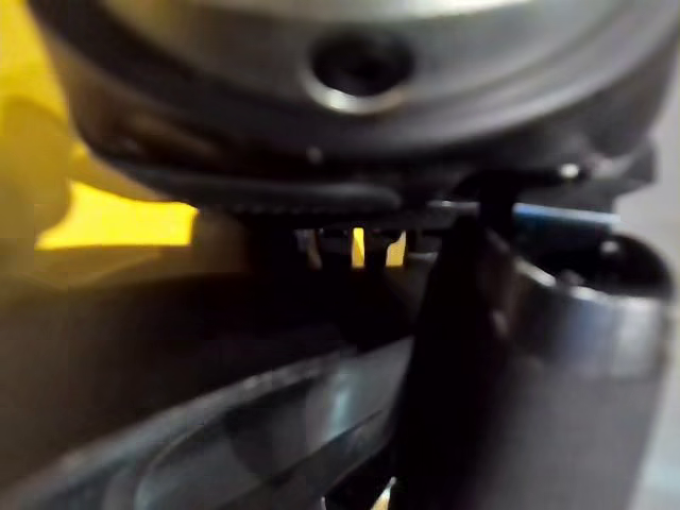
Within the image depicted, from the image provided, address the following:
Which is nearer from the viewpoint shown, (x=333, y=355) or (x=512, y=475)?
(x=512, y=475)

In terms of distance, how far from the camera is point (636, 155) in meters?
0.063

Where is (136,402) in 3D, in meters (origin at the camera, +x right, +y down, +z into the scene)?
(-0.043, 0.026, 0.063)

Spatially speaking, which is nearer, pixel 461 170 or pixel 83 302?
pixel 461 170

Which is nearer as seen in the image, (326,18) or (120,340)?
(326,18)

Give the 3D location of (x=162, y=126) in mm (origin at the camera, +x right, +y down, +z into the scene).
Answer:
(-26, -20, 43)

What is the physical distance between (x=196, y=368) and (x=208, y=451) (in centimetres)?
2.0

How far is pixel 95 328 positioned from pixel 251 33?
71mm

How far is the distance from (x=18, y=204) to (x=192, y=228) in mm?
36

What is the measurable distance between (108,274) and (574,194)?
100 millimetres

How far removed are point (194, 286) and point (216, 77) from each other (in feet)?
0.169

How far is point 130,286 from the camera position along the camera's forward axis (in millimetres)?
79

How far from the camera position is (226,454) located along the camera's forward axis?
6.3 centimetres

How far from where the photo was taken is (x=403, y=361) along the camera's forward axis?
0.077 meters

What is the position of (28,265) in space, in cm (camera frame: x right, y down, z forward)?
(-7.7, -0.2, 7.4)

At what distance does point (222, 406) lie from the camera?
0.065 meters

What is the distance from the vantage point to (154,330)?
79mm

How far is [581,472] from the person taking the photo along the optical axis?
0.154ft

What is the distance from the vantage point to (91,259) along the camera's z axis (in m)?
0.077

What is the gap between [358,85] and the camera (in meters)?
0.041

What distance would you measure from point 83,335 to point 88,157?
0.039m
